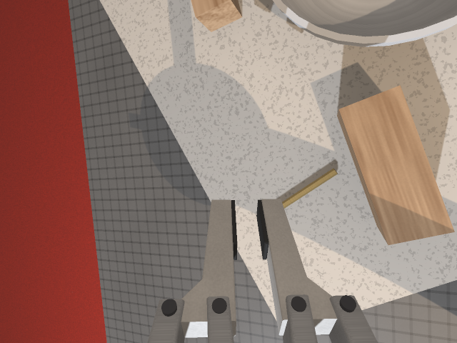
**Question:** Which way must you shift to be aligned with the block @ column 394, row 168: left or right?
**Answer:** I'm going with right.

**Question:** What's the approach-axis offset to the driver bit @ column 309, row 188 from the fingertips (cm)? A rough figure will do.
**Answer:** 4 centimeters from the fingertips.

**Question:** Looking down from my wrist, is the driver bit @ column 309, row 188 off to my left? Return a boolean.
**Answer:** false

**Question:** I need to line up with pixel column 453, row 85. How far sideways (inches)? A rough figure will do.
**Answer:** For pixel column 453, row 85: 5 inches right.

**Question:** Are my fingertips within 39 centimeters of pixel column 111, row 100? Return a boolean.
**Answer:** true

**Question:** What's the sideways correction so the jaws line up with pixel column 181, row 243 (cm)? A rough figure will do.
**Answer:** I'd say 5 centimeters left.

